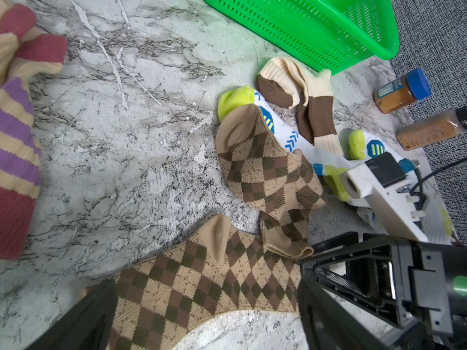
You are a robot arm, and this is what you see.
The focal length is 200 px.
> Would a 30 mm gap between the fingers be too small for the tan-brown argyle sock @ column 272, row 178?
yep
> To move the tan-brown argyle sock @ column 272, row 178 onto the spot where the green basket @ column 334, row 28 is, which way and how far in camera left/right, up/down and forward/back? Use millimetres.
122 mm right, then 207 mm up, then 89 mm forward
